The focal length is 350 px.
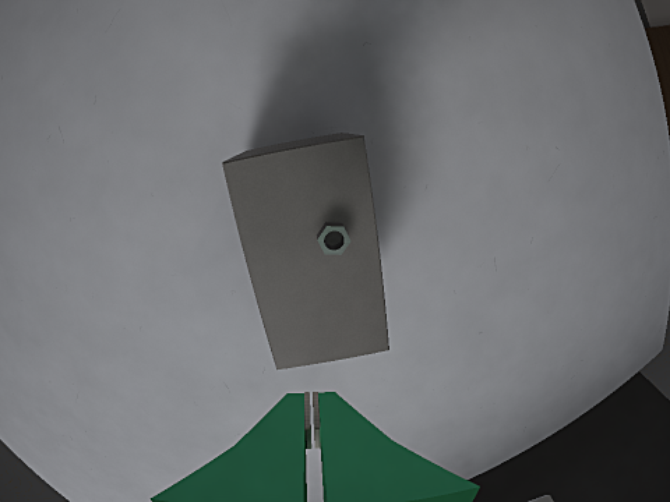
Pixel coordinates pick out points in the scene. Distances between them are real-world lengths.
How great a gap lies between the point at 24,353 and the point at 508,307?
477 mm

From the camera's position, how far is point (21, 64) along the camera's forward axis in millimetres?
167

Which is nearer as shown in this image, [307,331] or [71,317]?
[307,331]

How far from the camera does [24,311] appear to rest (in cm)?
23.6

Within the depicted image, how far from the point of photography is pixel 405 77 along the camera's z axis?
0.210 m

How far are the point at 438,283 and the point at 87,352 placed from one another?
314 millimetres

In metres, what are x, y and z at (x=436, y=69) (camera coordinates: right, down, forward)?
(0.070, -0.122, 0.210)

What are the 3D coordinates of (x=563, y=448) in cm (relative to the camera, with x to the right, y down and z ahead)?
(37.2, 31.5, 42.2)

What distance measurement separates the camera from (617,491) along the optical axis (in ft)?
0.999

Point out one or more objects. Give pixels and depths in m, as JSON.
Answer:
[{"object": "box", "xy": [291, 258], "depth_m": 0.160}, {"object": "nut", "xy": [338, 246], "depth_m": 0.157}]

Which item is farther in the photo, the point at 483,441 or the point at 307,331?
the point at 483,441

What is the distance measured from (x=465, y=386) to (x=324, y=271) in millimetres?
231

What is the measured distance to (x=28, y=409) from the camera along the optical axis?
0.278 metres

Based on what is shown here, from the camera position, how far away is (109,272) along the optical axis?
23.4 cm

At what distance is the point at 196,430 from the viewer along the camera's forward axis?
0.298 m

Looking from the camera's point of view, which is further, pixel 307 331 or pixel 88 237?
pixel 88 237

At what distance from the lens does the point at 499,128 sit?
0.228 metres

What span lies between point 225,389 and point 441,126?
0.898 ft
